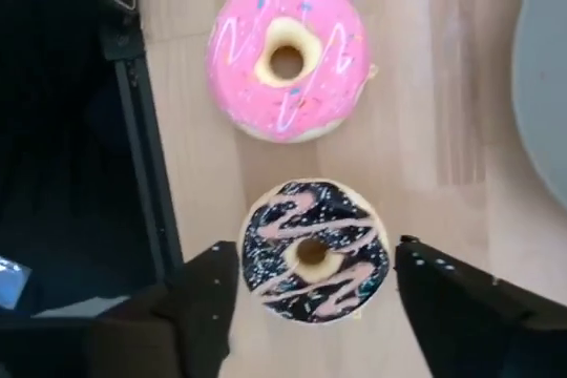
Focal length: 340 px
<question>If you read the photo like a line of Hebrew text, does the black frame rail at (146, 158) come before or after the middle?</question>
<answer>after</answer>
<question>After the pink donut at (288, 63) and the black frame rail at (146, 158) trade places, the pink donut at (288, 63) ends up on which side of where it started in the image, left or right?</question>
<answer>left</answer>
